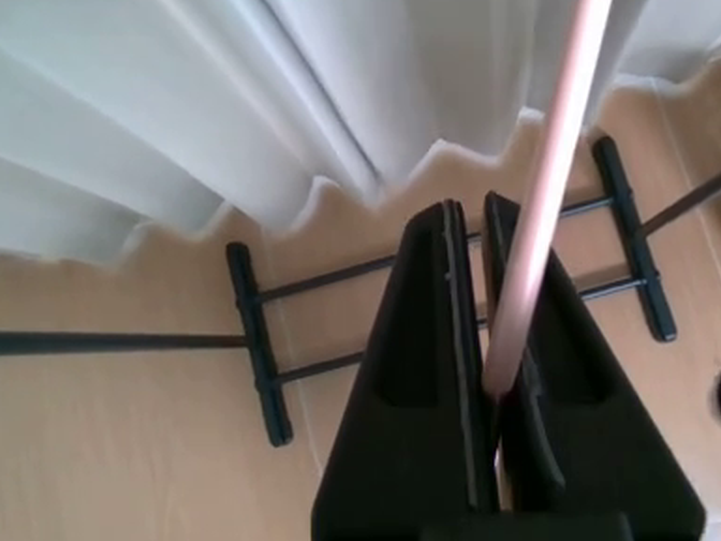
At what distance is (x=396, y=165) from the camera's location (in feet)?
3.581

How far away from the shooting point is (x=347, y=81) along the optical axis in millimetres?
721

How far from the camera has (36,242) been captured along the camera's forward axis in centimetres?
109.0

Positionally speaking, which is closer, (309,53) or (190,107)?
(309,53)

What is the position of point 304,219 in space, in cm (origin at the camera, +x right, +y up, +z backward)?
(-11.1, 10.4, -125.1)

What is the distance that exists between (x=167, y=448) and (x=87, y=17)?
90.9 cm

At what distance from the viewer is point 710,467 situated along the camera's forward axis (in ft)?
3.448

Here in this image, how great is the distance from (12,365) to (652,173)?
52.98 inches

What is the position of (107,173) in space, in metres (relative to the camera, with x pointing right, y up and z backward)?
(-0.356, 0.140, -0.900)

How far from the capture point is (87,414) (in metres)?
1.288

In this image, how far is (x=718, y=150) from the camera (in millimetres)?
1114

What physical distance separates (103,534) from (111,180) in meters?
0.732

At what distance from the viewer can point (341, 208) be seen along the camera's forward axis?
4.077 feet

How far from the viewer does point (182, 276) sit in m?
1.286

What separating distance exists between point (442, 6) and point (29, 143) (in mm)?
506

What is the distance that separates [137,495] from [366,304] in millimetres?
579

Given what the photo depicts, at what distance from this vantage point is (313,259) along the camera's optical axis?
1.239 m

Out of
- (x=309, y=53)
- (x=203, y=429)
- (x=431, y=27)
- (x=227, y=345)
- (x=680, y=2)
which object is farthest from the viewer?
(x=203, y=429)

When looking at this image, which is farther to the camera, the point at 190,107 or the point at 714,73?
the point at 714,73

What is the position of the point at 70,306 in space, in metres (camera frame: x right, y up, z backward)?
(-0.595, -0.071, -1.328)

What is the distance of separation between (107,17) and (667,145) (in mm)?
1004

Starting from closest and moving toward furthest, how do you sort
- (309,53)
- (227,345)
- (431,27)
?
(309,53) → (431,27) → (227,345)
